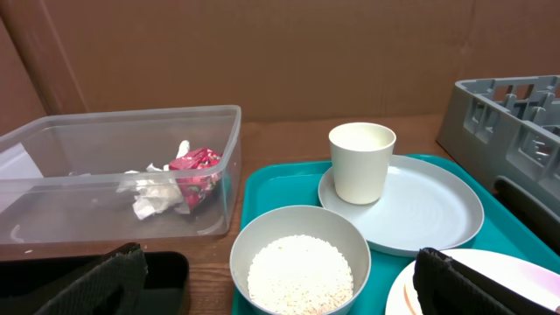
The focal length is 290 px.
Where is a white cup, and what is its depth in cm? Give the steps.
Position in the image: (362, 140)
Edges: (362, 122), (362, 204)
Span in pixels = 204 - 122 = 82 px
Actual span ~ 10.1 cm
Distance = focal length * actual span / span in pixels = 290 * 10.1 / 82 = 35.7 cm
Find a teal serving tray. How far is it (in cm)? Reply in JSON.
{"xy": [283, 185], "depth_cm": 41.0}
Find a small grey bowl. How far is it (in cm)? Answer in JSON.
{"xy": [294, 220], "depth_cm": 30.0}
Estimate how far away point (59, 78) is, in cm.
61.3
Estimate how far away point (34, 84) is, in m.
0.623
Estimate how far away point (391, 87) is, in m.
0.586
